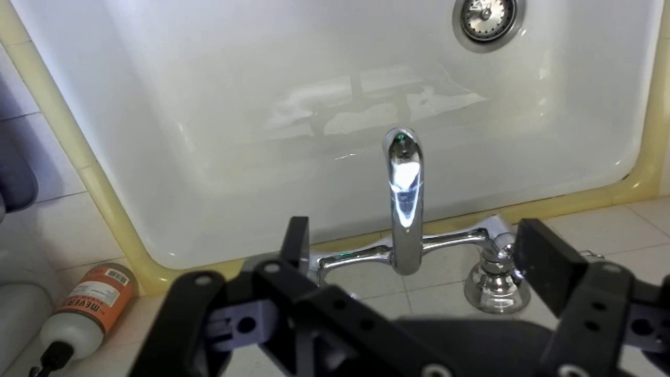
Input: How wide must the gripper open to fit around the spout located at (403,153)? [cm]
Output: 2.7 cm.
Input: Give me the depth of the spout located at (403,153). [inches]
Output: 11.9 in.
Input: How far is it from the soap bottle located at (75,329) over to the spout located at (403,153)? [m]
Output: 0.438 m.
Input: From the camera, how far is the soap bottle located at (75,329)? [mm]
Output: 455 mm.
